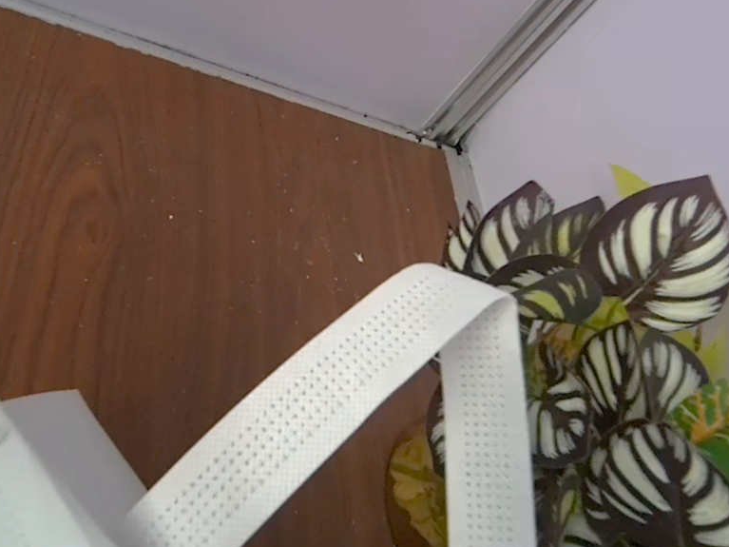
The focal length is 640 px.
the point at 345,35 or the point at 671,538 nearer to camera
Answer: the point at 671,538
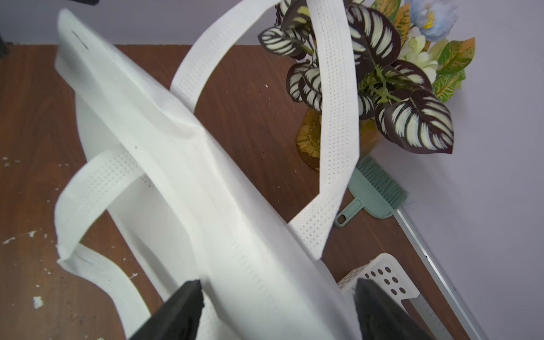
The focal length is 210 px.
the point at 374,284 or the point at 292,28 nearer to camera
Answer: the point at 374,284
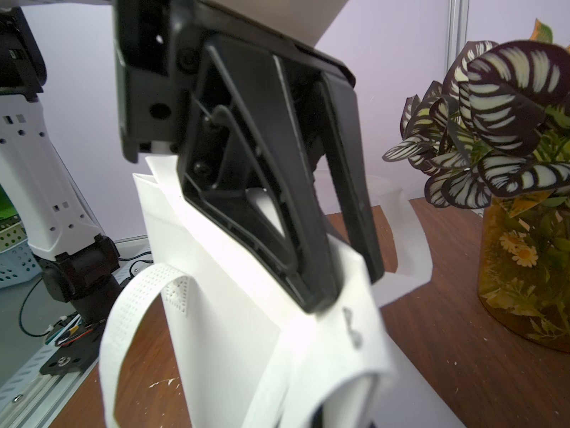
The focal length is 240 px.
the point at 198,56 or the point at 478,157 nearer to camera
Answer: the point at 198,56
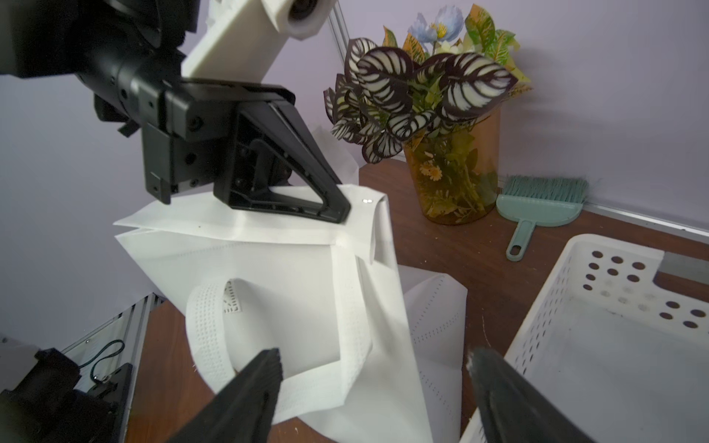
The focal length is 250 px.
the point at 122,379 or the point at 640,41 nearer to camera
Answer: the point at 640,41
